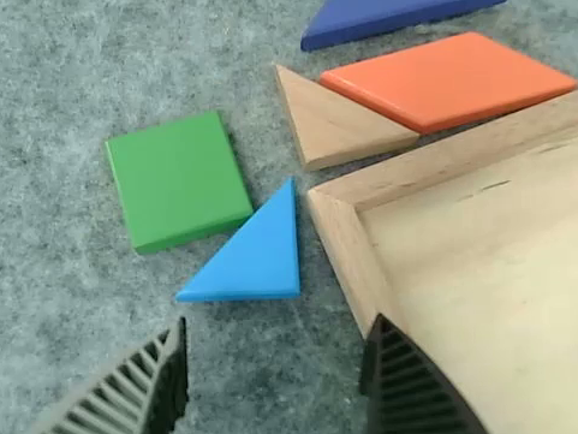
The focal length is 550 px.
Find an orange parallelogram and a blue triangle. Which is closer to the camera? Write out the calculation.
Orange parallelogram: at (447, 81), depth ≈ 15.3 cm
Blue triangle: at (252, 261), depth ≈ 13.1 cm
Depths: 13.1 < 15.3
Answer: blue triangle
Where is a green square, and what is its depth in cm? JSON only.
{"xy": [177, 179], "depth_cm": 14.1}
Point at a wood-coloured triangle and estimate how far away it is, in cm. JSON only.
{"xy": [333, 129], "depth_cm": 14.8}
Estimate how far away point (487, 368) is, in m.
0.142
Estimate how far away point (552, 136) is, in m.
0.153
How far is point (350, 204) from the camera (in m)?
0.145
